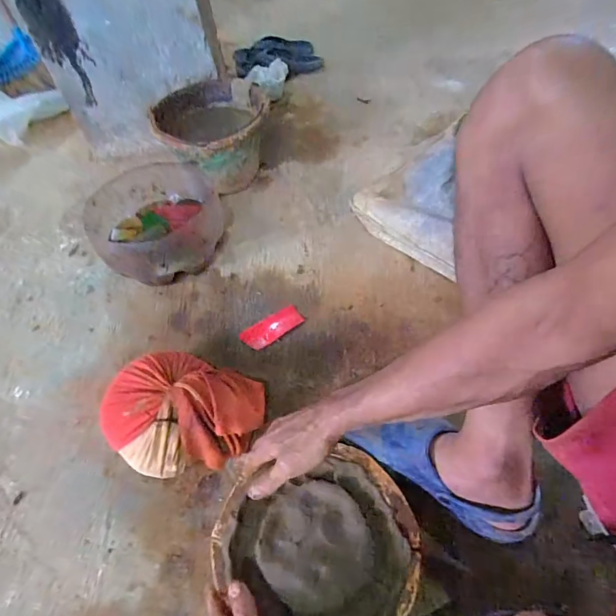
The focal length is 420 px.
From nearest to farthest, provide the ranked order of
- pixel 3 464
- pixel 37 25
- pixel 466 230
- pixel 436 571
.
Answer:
pixel 466 230
pixel 436 571
pixel 3 464
pixel 37 25

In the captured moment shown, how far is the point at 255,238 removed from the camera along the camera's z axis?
2.786ft

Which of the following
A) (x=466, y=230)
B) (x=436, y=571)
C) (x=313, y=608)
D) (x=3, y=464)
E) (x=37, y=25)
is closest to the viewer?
(x=466, y=230)

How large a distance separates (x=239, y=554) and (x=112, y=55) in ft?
3.210

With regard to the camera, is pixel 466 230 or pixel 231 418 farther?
pixel 231 418

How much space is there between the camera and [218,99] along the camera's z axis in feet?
3.172

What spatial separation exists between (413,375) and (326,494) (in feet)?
0.718

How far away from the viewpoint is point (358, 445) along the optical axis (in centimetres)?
54.3

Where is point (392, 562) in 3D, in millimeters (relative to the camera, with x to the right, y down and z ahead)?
(93, 282, 466)

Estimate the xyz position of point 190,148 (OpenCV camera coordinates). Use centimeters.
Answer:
(-22.8, -31.0, 80.7)

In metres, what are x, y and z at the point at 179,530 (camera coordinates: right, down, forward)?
(-0.166, 0.288, 0.540)

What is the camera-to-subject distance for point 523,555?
0.490 m

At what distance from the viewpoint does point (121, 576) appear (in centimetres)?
51.2

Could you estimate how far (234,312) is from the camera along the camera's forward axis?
74.9cm

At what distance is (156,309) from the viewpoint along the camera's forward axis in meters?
0.758

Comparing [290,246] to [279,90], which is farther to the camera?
[279,90]

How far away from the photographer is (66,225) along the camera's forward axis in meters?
0.913

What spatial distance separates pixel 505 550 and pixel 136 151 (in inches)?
43.66

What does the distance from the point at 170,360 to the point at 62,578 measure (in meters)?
0.295

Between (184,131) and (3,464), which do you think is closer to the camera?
(3,464)

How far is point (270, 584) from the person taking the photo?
46.1 cm

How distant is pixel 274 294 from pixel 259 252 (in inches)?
4.37

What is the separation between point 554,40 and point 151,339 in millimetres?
668
